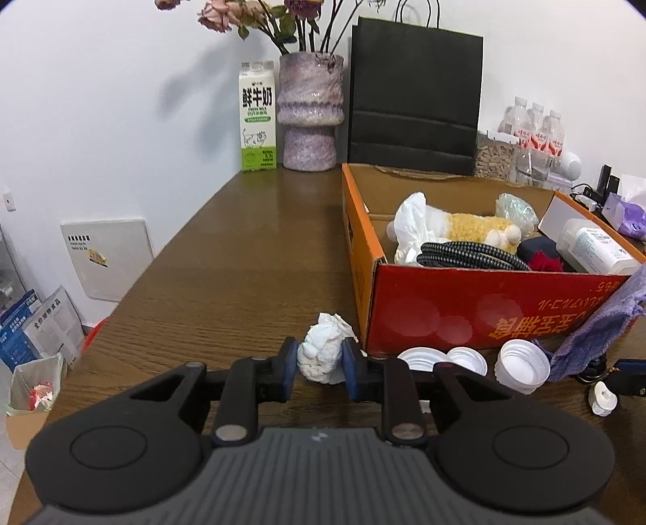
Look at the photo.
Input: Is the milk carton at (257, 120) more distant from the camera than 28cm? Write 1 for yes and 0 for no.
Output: 1
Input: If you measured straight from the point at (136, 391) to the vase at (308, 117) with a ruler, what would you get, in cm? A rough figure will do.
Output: 54cm
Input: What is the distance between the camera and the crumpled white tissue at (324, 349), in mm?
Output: 141mm
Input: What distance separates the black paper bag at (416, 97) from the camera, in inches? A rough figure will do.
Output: 19in
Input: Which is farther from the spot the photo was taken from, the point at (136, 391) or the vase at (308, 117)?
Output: the vase at (308, 117)
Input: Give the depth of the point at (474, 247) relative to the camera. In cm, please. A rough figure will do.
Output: 17cm
